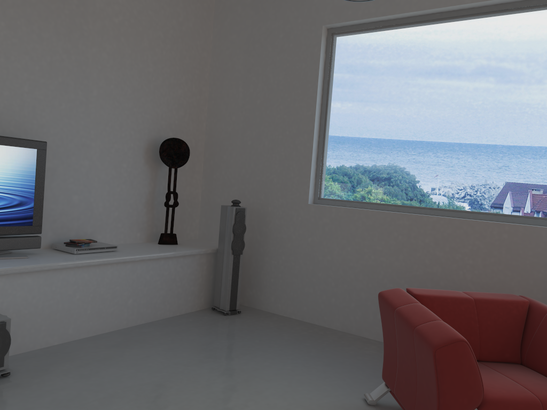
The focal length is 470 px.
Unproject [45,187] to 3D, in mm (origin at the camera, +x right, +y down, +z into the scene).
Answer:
(-1977, -150, 4101)

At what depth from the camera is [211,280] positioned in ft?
16.6

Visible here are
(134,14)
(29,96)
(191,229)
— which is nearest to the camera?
(29,96)

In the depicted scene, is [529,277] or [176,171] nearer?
[529,277]

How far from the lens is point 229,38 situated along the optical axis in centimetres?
546

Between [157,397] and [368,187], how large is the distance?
2.71m

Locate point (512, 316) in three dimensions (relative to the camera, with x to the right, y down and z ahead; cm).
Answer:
(153, 71, 303)

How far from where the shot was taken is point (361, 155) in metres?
4.64

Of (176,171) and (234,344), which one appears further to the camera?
(176,171)

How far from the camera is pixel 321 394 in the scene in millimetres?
3141

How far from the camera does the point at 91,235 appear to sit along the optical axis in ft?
14.8

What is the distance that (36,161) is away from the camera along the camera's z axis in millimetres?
3771

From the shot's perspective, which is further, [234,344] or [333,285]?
[333,285]

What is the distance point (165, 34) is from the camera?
5032mm

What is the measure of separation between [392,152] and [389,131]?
0.67ft

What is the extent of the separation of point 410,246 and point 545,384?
5.84 feet

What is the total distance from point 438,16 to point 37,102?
140 inches

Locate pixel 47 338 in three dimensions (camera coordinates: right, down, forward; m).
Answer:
(-1.71, 1.01, 3.60)

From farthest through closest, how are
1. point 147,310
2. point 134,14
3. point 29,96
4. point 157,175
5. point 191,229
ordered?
point 191,229 > point 157,175 > point 134,14 > point 147,310 > point 29,96

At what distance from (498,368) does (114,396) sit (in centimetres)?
232

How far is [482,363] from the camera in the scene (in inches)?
115

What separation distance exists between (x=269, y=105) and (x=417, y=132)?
5.34ft

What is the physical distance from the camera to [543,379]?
2.66m
